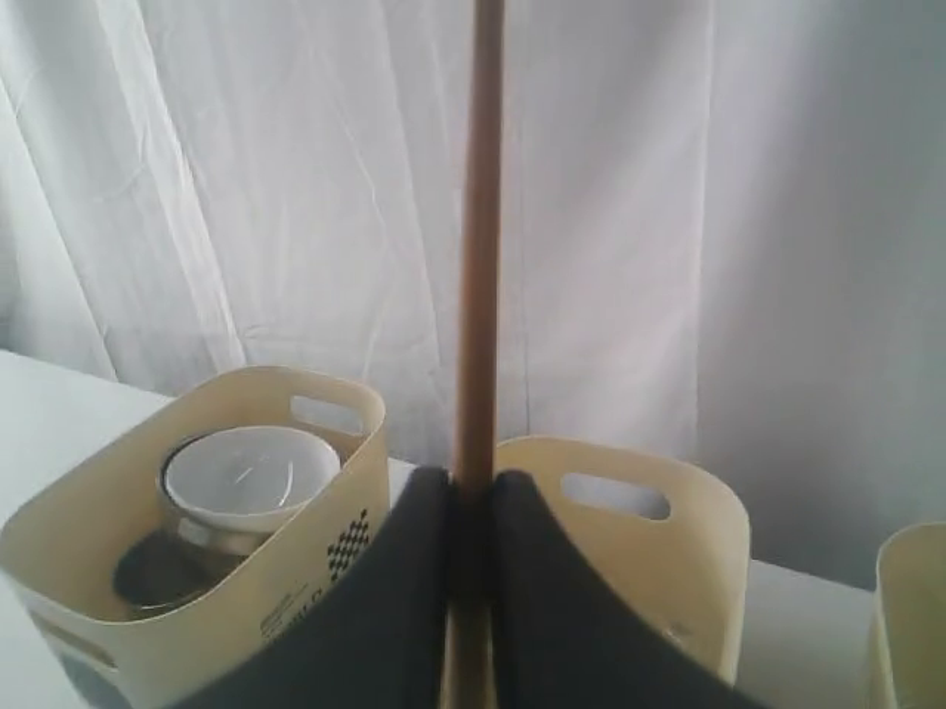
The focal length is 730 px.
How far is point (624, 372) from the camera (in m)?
0.65
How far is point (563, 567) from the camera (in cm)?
8.4
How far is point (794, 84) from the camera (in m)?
0.47
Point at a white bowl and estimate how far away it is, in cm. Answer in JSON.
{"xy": [244, 479], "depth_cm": 54.2}
